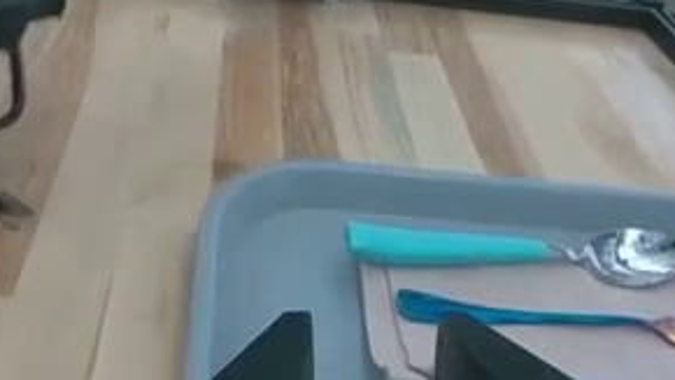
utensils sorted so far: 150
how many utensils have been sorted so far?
150 utensils
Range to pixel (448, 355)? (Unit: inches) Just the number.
3.9
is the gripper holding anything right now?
no, the gripper's fingers look open and empty.
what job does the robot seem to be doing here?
it seems to be picking up or setting out utensils on a tray.
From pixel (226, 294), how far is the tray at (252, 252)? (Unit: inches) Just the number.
1.5
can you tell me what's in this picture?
a gripper's dark fingers are over a grayish-blue tray on a striped wooden surface, with a teal-handled spoon, a shiny blue utensil and a pale napkin-like sheet on the tray.
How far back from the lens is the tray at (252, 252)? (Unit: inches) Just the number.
15.4
